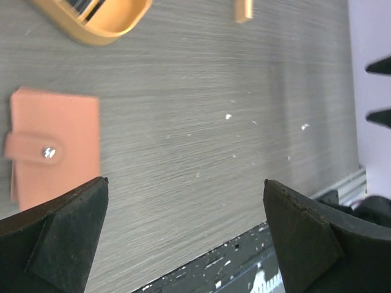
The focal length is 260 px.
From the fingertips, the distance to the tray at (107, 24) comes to 8.2 inches.
